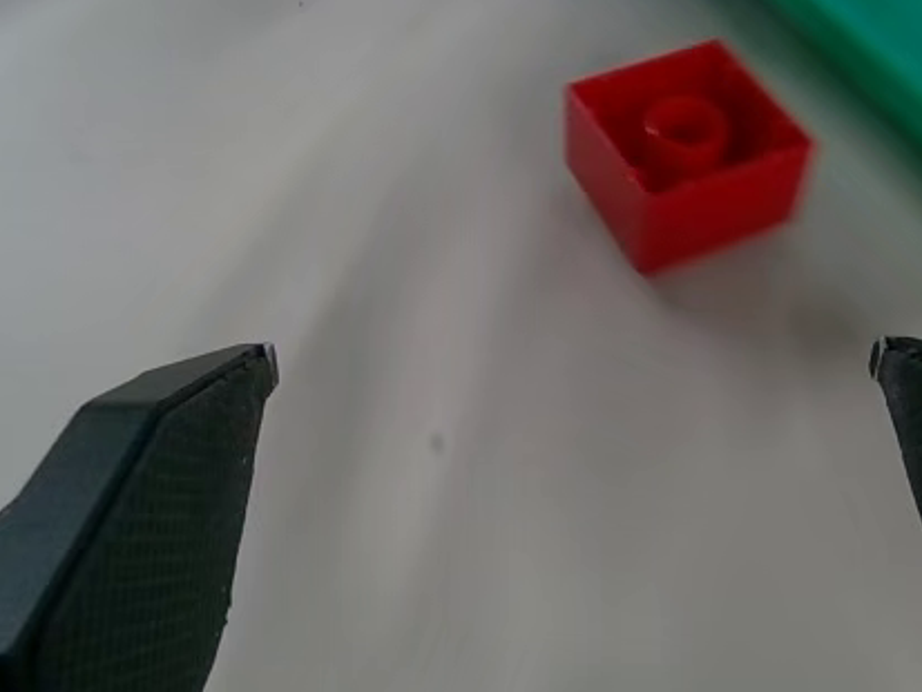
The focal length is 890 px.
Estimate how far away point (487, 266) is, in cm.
17.4
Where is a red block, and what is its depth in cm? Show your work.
Location: (686, 155)
Endpoints: (656, 58), (723, 246)
Apparent span = √((723 − 656)² + (246 − 58)²) = 200 px
Real span ≈ 3.7 cm
Depth = focal length × real span ÷ apparent span = 890 × 3.7 ÷ 200 = 16.5 cm
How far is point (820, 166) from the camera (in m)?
0.181
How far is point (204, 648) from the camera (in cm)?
7.9
